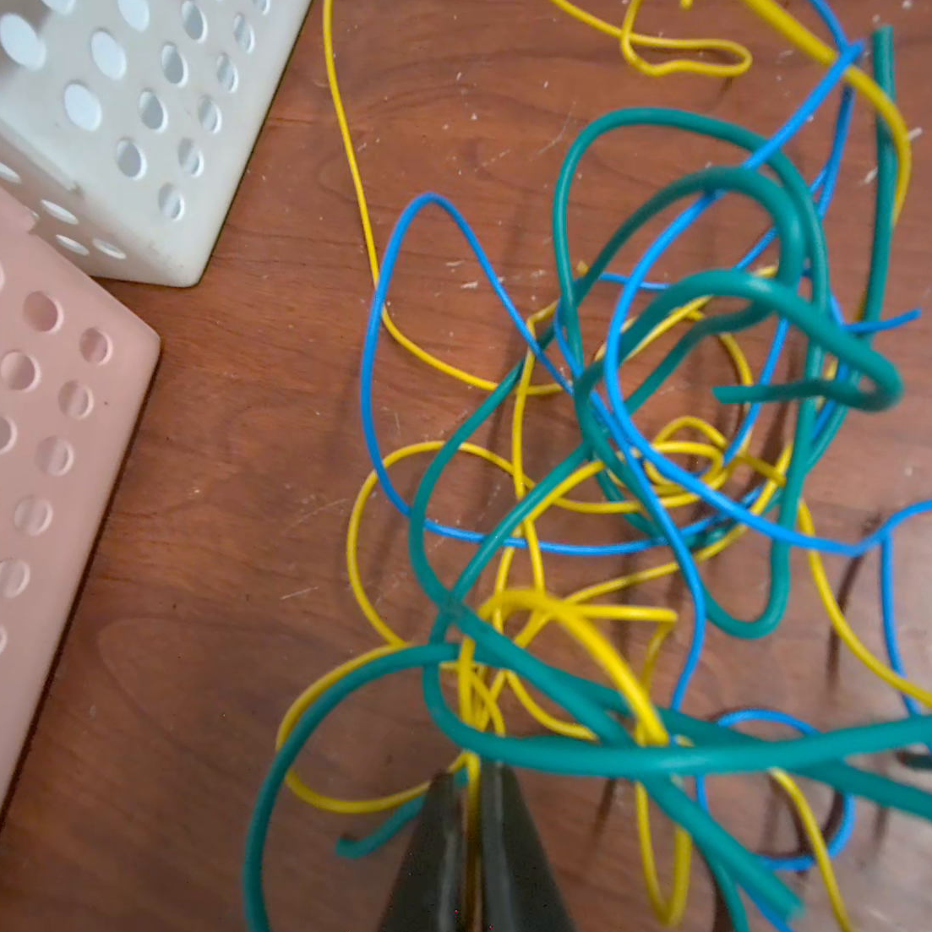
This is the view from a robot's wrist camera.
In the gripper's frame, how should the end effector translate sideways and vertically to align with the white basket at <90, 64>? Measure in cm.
left 8.8, up 10.6
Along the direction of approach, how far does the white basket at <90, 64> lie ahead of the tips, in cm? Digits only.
9.2
